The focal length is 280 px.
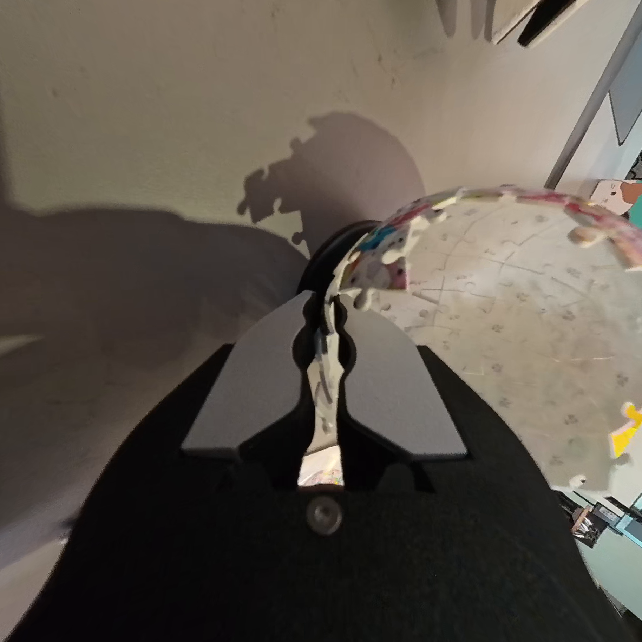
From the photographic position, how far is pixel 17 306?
9.2 cm

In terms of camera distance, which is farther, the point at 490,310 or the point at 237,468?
the point at 490,310

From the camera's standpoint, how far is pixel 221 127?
10.2cm

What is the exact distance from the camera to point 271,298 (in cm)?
14.1

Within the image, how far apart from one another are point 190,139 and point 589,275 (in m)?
0.16

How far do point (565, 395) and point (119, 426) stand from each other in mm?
202

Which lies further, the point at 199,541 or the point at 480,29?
the point at 480,29

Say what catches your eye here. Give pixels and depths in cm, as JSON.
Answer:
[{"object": "ball", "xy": [518, 310], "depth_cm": 15.2}]

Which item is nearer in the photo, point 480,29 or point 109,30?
point 109,30

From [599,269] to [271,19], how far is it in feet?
0.50

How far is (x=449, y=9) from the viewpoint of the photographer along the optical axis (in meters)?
0.13

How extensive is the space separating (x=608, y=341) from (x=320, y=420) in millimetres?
159

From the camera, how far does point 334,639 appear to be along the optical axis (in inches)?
1.47

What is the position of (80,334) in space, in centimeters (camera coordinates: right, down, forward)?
(-8.7, 0.5, 10.5)

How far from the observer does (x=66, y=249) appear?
93 mm

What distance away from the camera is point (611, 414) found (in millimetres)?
111

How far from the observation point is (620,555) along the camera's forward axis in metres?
3.48

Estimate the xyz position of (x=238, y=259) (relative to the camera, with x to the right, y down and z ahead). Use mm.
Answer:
(-36, -27, 124)
